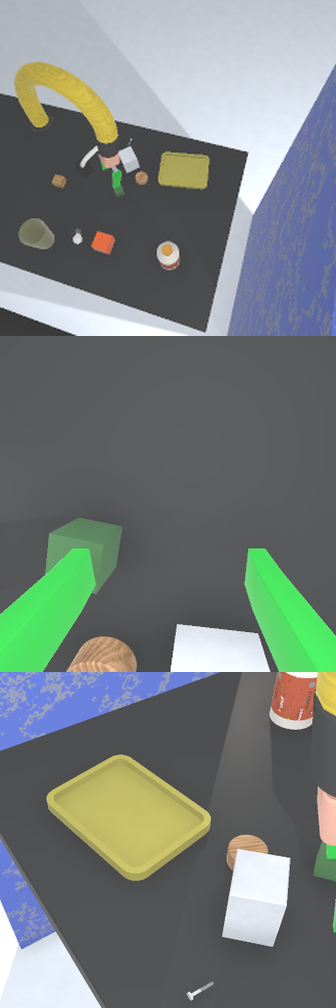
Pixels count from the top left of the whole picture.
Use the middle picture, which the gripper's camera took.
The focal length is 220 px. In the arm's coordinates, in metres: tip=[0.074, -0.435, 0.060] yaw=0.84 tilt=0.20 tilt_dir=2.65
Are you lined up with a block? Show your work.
Block: pixel (90, 537)
Going straight down, the gripper lands at: (176, 542)
Gap right in the image ≈ -0.043 m
Gap up in the image ≈ 0.012 m
Image right, in the arm's axes = (cos(yaw), sin(yaw)) = (cos(0.84), sin(0.84)) = (0.667, 0.745)
Image up, in the arm's axes = (-sin(yaw), cos(yaw)) = (-0.745, 0.667)
Move = gap right · image right + gap up · image up = -0.043 · (0.667, 0.745) + 0.012 · (-0.745, 0.667) = (-0.038, -0.024) m
New position = tip + move = (0.074, -0.435) + (-0.038, -0.024) = (0.036, -0.459) m
Distance to move = √((-0.038)² + (-0.024)²) = 0.045 m
Lined up (within 0.02 m)? 0.045 ≥ 0.02, so no
